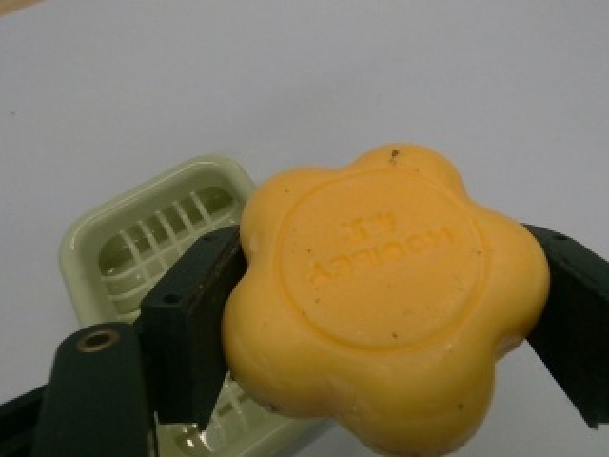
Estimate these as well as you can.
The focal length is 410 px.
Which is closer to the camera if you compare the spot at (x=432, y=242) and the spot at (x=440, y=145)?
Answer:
the spot at (x=432, y=242)
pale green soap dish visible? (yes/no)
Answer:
yes
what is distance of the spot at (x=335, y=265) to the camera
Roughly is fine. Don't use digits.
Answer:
seventy millimetres
